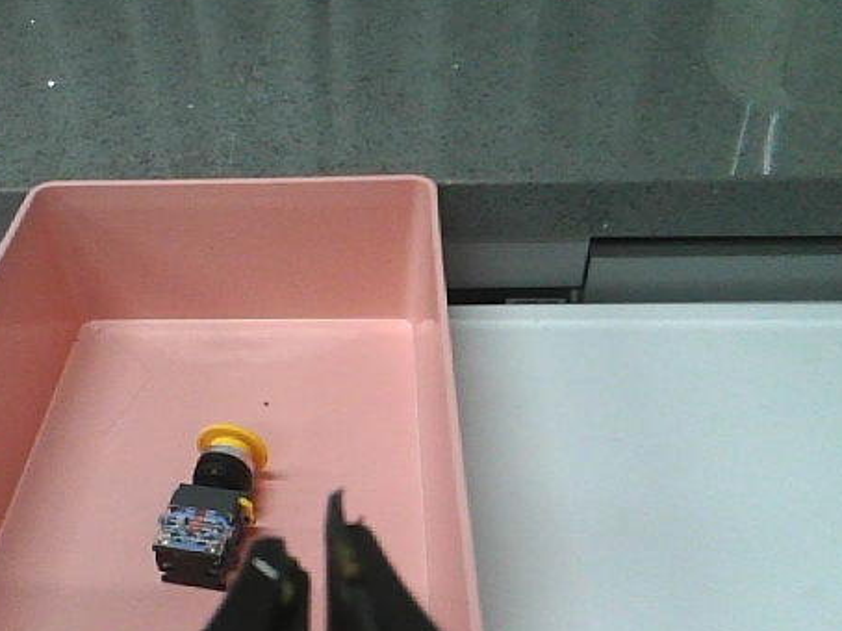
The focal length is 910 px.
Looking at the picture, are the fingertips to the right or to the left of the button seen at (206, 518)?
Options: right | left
right
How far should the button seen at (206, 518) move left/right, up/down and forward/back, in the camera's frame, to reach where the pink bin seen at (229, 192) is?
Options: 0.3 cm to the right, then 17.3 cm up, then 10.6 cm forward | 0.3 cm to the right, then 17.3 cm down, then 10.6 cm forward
0.3 cm to the right, then 17.3 cm up, then 10.6 cm forward
